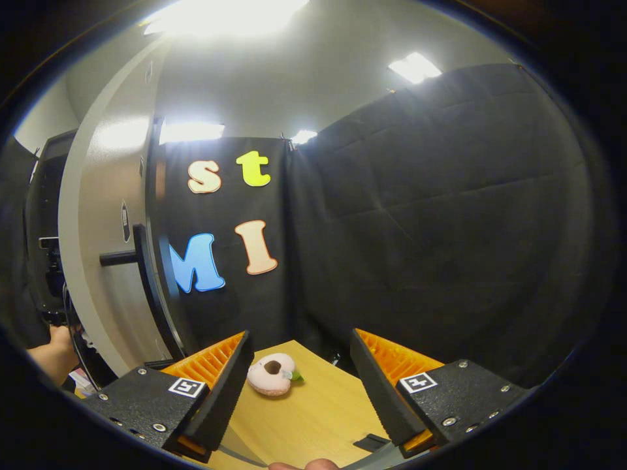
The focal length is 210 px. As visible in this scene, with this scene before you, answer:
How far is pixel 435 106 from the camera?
56.2 cm

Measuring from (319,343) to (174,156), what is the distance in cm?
144.6

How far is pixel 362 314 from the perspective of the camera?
0.828 metres

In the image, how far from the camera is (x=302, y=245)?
3.446 ft

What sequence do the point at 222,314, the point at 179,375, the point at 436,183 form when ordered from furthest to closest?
the point at 222,314
the point at 436,183
the point at 179,375

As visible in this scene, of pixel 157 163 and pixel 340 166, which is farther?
pixel 340 166

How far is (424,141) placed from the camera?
626 mm

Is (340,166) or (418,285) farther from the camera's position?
(340,166)

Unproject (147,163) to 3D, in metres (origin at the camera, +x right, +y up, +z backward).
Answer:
(-0.358, 0.183, -0.319)

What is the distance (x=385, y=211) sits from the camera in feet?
2.520

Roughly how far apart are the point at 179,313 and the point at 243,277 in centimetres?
48.6

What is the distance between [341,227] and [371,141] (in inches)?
18.11

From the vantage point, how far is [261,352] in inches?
28.82

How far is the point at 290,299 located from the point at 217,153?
3.339 feet

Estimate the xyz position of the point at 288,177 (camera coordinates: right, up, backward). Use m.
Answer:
(-0.145, 0.384, -1.184)

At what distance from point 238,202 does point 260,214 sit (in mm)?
139

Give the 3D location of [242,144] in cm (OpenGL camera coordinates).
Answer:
(-43.3, 64.9, -113.8)

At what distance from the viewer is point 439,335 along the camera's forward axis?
0.575m

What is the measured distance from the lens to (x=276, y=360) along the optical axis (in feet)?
1.769

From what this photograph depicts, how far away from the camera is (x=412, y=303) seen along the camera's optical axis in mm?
673

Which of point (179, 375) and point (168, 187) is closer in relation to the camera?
point (179, 375)

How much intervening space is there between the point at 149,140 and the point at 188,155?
75.6 cm

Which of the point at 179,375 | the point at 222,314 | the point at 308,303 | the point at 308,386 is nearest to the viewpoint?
the point at 179,375
